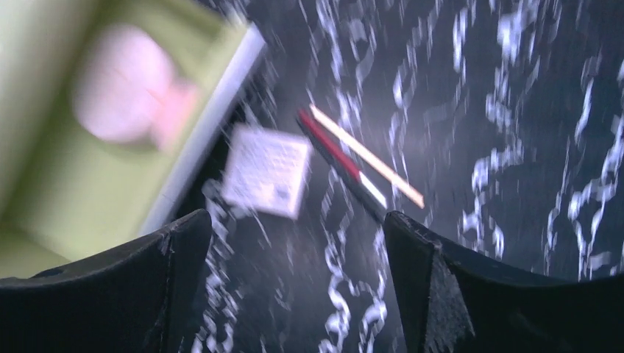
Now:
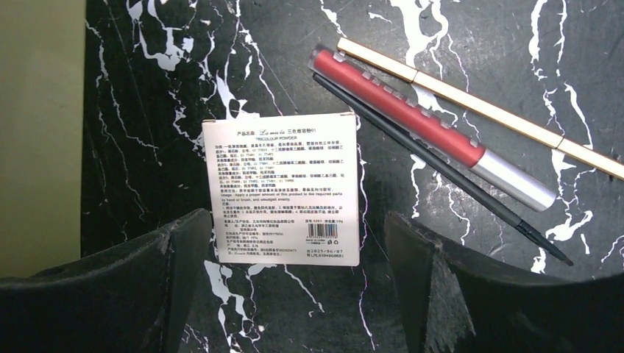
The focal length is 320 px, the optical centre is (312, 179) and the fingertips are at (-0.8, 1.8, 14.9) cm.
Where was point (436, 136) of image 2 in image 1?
[345, 164]
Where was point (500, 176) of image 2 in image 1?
[368, 188]
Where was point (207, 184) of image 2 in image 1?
[227, 160]
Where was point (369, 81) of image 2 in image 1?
[322, 132]
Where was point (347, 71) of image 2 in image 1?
[313, 124]
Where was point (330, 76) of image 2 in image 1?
[304, 124]
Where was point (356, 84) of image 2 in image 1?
[316, 131]
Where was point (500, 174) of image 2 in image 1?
[368, 187]
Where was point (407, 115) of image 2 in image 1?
[335, 151]
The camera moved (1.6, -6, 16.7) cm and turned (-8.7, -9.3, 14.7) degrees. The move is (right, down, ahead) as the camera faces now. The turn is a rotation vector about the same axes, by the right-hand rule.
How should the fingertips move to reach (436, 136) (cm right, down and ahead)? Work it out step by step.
In image 1: (345, 164)
Lens distortion: small
Corrected for the turn = (345, 164) rotated by (8.7, 9.3, -14.7) degrees = (388, 99)
Parallax in x = 388 - 436 = -48 px
Pixels from centre = 388 - 312 = 76 px
Depth = (focal length * move right - pixels from centre * move ahead) / parallax = (320 * 1.6 - 76 * 16.7) / (-48) = (512 - 1269.2) / (-48) = -757.2 / (-48) = 15.8 cm
Right of the camera = (x - centre x) * depth / focal length = (436 - 312) * 15.8 / 320 = 6.1 cm
Down from the camera = (y - centre y) * depth / focal length = (136 - 179) * 15.8 / 320 = -2.1 cm
From the fingertips = (right, down, depth) - fingertips = (6.1, -2.1, 15.8) - (-0.8, 1.8, 14.9) = (6.9, -3.9, 0.9) cm
Is that point where the fingertips would close? no
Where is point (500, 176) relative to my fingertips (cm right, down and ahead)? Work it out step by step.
In image 1: (368, 188)
Lens distortion: small
Corrected for the turn = (368, 188) rotated by (8.7, 9.3, -14.7) degrees = (418, 117)
Parallax in x = 418 - 500 = -82 px
Pixels from centre = 418 - 312 = 106 px
Depth = (focal length * move right - pixels from centre * move ahead) / parallax = (320 * 1.6 - 106 * 16.7) / (-82) = (512 - 1770.2) / (-82) = -1258.2 / (-82) = 15.3 cm
Right of the camera = (x - centre x) * depth / focal length = (500 - 312) * 15.3 / 320 = 9.0 cm
Down from the camera = (y - centre y) * depth / focal length = (176 - 179) * 15.3 / 320 = -0.1 cm
From the fingertips = (right, down, depth) - fingertips = (9.0, -0.1, 15.3) - (-0.8, 1.8, 14.9) = (9.8, -1.9, 0.4) cm
Is that point where the fingertips would close? no
